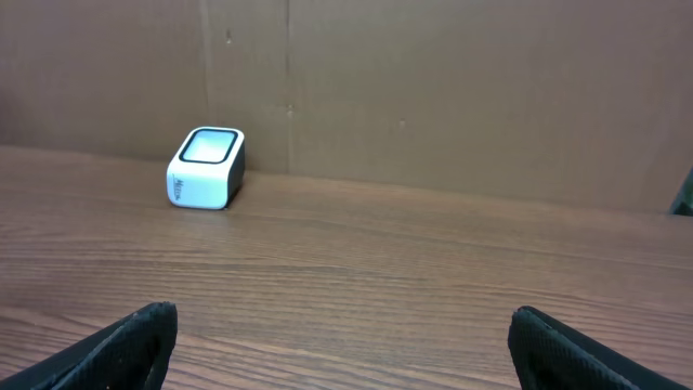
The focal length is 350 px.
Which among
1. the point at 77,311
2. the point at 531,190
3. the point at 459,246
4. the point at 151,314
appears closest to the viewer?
the point at 151,314

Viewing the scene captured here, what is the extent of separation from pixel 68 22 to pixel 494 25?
695 millimetres

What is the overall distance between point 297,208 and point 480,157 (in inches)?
12.51

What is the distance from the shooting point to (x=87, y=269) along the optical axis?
38.1 cm

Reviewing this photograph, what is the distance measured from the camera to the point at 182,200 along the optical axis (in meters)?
0.508

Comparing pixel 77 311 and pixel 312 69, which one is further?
pixel 312 69

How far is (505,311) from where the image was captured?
361 mm

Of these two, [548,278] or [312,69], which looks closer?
[548,278]

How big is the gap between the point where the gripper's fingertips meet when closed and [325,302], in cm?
27.5

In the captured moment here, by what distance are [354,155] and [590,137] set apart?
14.98 inches

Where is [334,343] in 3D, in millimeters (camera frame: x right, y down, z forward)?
(-8, 134, 311)

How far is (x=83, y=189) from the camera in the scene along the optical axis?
1.798 feet

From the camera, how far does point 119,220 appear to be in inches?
18.61

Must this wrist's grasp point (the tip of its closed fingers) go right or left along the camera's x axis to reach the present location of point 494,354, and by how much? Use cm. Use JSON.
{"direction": "right", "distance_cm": 13.5}

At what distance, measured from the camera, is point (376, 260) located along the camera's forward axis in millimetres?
427

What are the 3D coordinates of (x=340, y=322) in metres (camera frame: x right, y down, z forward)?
(-0.003, 0.123, 0.335)

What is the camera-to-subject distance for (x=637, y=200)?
58.6cm

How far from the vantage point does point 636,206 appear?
1.938ft

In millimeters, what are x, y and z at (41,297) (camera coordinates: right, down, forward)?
(-294, 101, 339)

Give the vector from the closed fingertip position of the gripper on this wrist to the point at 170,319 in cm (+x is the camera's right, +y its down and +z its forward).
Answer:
(-4.7, -0.1, 0.0)

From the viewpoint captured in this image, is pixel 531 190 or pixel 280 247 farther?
pixel 531 190

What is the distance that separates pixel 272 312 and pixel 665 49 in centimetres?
63.2

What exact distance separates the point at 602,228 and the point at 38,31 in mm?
993

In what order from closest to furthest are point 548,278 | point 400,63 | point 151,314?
point 151,314, point 548,278, point 400,63

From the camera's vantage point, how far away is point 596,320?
1.174 ft

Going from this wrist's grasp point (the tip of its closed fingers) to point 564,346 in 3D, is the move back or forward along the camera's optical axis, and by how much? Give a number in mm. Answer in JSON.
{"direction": "back", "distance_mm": 23}

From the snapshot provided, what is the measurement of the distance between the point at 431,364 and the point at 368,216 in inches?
10.15
